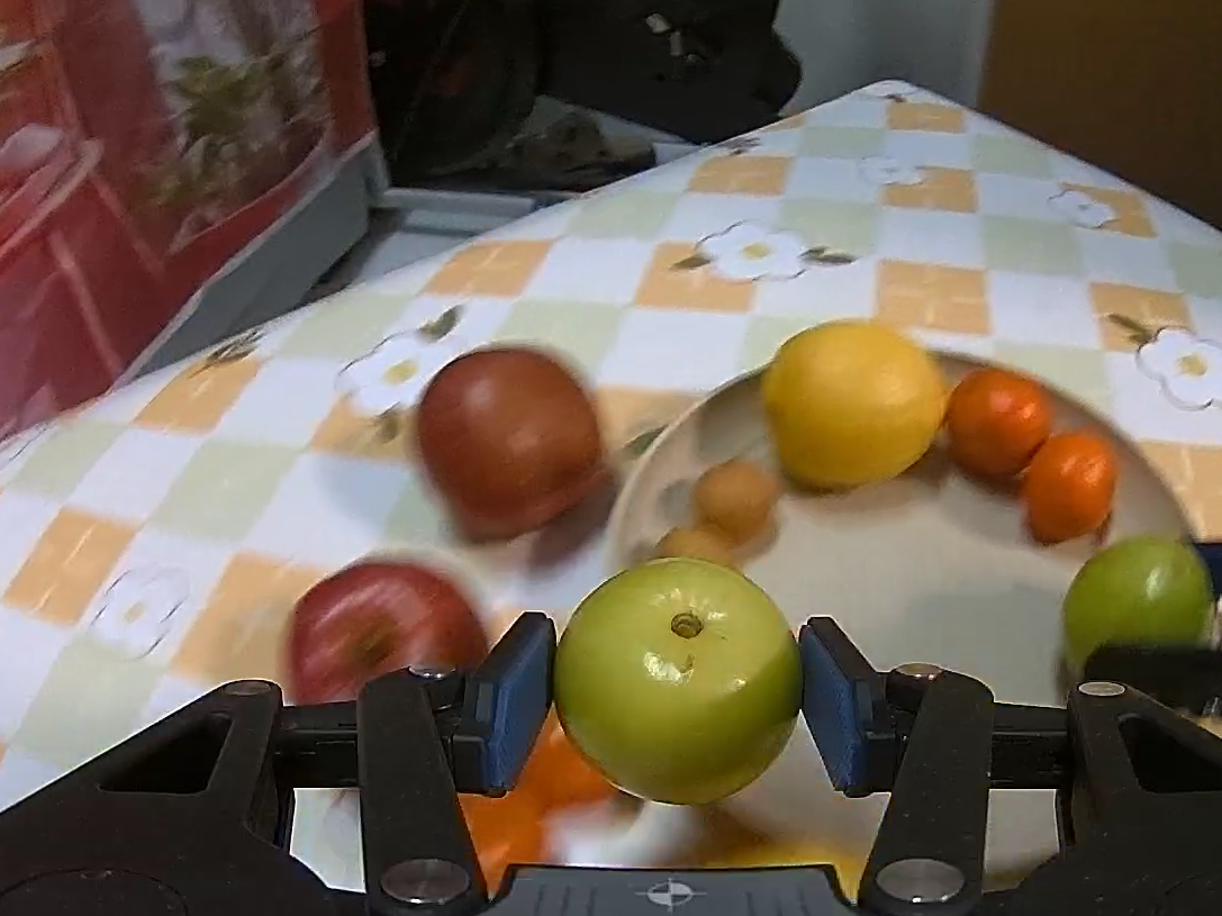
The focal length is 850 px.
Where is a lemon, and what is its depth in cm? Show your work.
Position in the image: (854, 398)
Opposite edges: (767, 423), (942, 380)
Size in the image = √((942 - 767)² + (423 - 380)²) = 180 px
Real size ≈ 6.1 cm
Depth = focal length · real size / size in the image = 850 · 6.1 / 180 = 28.8 cm
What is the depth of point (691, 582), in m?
0.144
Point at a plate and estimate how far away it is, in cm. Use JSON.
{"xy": [923, 565], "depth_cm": 27.0}
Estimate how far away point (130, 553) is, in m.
0.287
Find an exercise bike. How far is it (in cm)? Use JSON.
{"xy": [492, 7], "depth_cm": 110.9}
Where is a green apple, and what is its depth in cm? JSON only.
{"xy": [679, 667], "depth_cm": 13.3}
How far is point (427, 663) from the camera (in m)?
0.198
